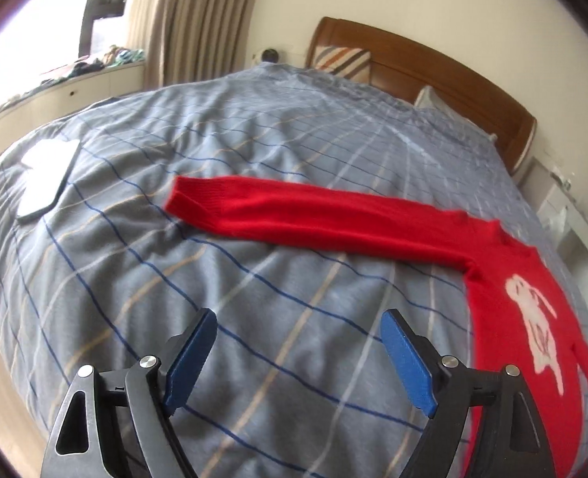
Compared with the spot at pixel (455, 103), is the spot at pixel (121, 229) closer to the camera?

yes

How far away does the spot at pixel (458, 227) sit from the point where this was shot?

The depth of the spot at pixel (458, 227) is 30.5 cm.

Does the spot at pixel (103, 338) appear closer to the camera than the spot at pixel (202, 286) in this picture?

yes

